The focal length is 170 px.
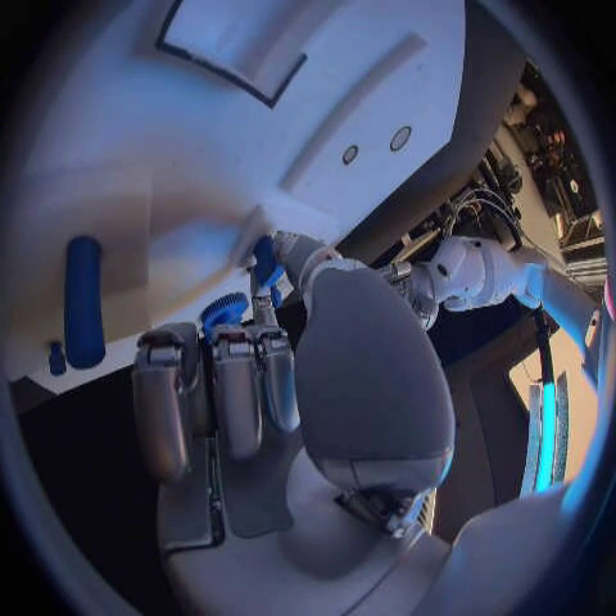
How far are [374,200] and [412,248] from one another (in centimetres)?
140.0

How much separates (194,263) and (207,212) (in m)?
0.04

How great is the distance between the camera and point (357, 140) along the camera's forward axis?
0.09m

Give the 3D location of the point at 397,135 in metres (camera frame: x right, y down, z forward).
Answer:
(0.070, -0.102, 0.093)

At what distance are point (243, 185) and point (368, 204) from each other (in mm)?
151

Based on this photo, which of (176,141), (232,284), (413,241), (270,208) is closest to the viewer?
(176,141)

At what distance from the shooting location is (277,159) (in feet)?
0.26

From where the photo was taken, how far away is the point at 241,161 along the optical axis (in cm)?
6.9

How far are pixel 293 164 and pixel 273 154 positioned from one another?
0.02 meters

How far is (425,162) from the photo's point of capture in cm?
14.7

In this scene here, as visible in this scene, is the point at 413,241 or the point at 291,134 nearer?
the point at 291,134

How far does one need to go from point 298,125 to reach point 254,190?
0.04 metres

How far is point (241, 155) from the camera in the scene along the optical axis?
66mm

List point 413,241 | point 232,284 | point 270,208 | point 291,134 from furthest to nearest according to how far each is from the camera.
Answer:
point 413,241 > point 232,284 > point 270,208 > point 291,134

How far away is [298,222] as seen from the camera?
0.440ft

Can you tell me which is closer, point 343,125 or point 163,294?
point 343,125

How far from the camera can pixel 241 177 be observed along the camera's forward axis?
3.04 inches

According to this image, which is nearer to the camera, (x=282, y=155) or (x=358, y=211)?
(x=282, y=155)

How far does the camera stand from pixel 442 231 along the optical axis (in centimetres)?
109.7

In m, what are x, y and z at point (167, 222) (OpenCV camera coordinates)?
(-0.070, -0.035, 0.068)

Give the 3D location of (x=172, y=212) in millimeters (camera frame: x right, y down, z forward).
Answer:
(-65, -38, 66)

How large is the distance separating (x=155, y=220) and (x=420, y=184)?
0.999 ft

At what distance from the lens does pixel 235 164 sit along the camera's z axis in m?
0.07
